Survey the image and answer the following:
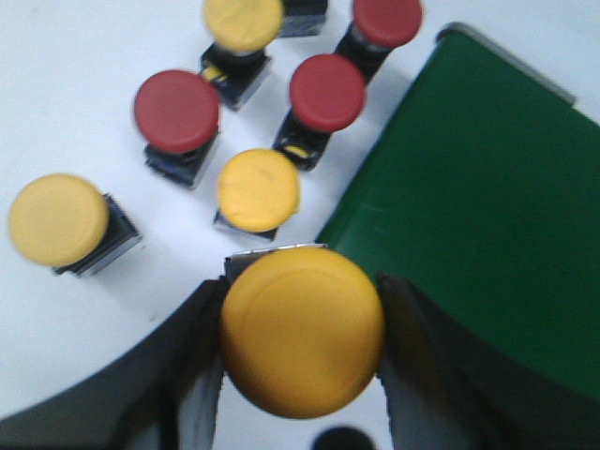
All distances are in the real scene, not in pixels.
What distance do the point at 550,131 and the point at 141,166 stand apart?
9.02 inches

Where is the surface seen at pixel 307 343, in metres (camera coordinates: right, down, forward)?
(0.001, 0.032, 0.106)

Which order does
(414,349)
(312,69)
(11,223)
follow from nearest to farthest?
1. (414,349)
2. (11,223)
3. (312,69)

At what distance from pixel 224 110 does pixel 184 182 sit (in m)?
0.057

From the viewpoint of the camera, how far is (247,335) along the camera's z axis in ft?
0.347

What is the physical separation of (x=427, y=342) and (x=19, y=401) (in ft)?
0.803

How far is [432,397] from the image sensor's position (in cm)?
8.4

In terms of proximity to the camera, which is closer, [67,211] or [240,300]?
[240,300]

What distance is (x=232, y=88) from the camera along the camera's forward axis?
0.856 feet

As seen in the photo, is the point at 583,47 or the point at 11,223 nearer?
the point at 11,223

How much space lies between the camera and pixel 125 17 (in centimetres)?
28.8

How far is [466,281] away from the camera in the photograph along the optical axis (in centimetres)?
22.1

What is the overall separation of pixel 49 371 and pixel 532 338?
0.248 m

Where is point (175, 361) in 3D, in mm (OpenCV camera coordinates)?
(-22, 27, 80)

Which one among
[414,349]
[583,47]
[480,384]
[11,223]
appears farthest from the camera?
[583,47]

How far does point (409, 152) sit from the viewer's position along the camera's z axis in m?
0.228

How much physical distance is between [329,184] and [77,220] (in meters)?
0.147

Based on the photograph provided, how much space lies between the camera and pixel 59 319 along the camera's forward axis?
25.3 centimetres

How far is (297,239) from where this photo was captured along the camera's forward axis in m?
0.279

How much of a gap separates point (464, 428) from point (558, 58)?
0.342m

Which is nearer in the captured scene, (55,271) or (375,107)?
(55,271)

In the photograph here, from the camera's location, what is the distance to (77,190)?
195 millimetres

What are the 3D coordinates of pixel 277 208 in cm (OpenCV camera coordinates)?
(-1.1, 0.2, 20.7)
